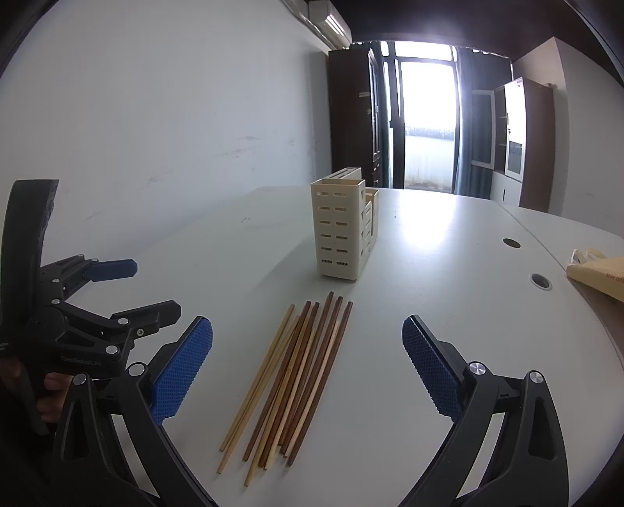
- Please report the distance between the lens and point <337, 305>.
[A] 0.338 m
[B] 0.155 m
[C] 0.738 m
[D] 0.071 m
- [A]
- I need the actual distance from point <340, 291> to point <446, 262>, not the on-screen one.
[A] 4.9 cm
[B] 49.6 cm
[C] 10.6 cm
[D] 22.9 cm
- [D]
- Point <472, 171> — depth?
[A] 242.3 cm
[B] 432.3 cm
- [A]
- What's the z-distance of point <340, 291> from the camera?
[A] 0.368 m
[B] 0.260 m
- [A]
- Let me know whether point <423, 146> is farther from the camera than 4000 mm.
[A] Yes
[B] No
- [B]
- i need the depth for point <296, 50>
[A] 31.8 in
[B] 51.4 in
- [B]
